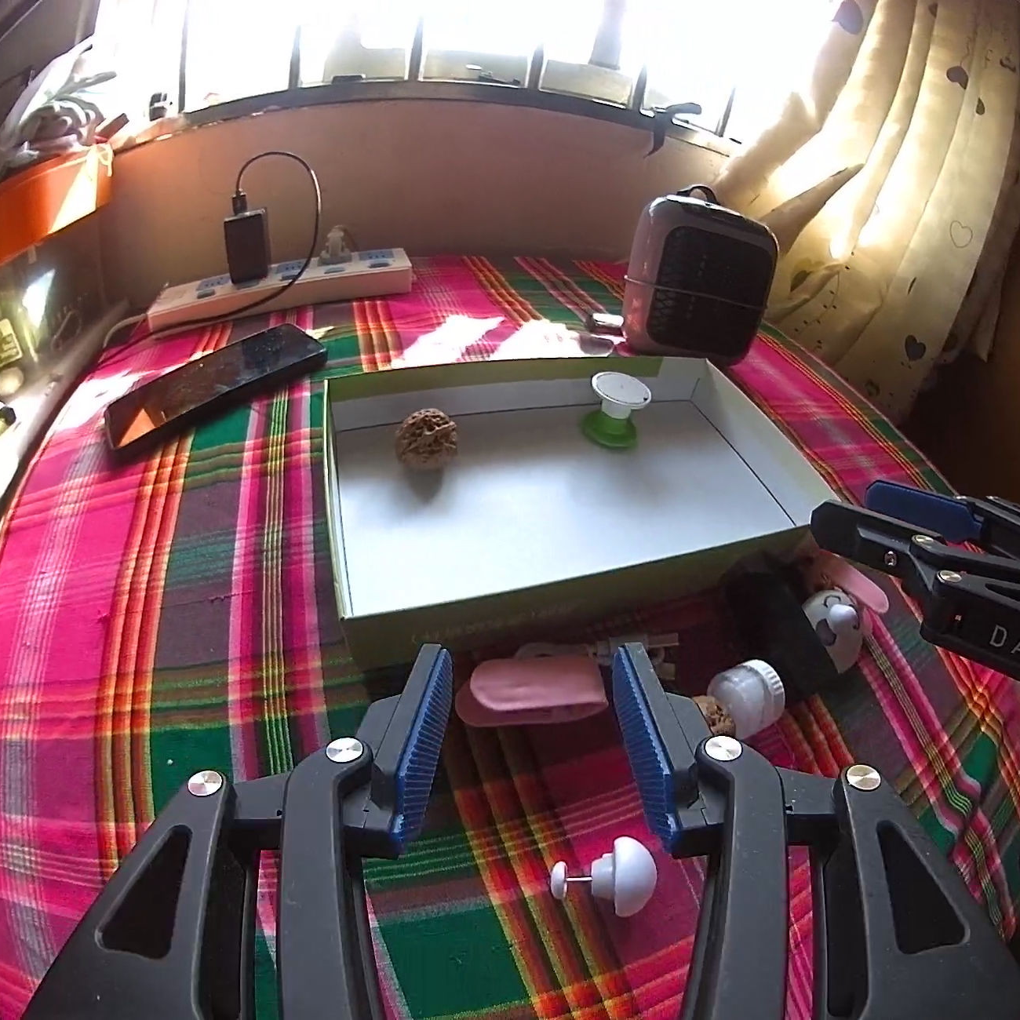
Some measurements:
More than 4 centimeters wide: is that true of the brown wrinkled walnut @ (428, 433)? No
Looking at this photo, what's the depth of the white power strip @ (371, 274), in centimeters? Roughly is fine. Estimated at 37 centimeters.
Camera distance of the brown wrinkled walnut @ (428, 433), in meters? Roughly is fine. Roughly 0.22 meters from the viewpoint.
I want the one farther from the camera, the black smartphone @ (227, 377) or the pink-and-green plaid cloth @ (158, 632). The black smartphone is deeper.
